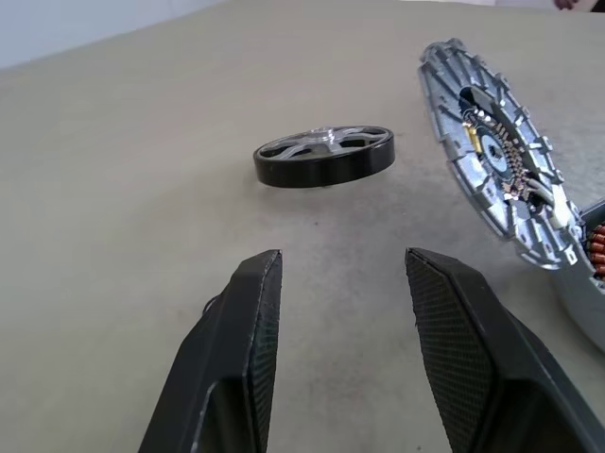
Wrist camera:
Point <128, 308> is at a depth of 0.174 m.
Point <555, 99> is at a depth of 0.286 m.
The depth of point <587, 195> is 0.199 m.
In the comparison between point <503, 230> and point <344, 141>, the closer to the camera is point <503, 230>.
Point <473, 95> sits 0.144 m from the camera.
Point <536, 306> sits 0.152 m from the camera.
